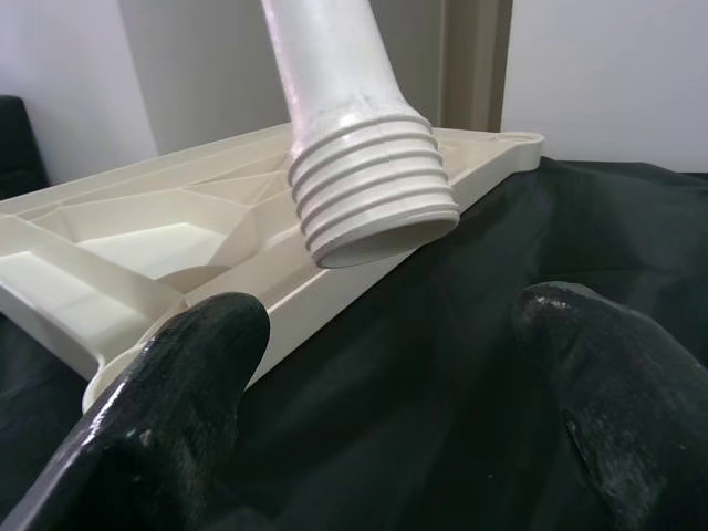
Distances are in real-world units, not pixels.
(1) Pixel x=368, y=415 from pixel x=205, y=485, distance?
Solution: approx. 5.0 inches
(2) i need the depth for pixel x=638, y=44
Solution: approx. 17.5 inches
(3) Is pixel x=335, y=424 set back farther from the camera than pixel x=383, y=355?
Solution: no
(4) What's the 3D distance pixel x=638, y=44 to pixel x=383, y=355?
Solution: approx. 17.2 inches
(5) In terms of depth, which comes first from the camera: pixel x=368, y=415 or pixel x=399, y=97?
Solution: pixel x=399, y=97
(6) Give me the depth of pixel x=205, y=485.
Solution: approx. 2.7 inches
(7) What depth would a depth sensor at the camera report for pixel x=299, y=462?
Solution: approx. 6.6 inches
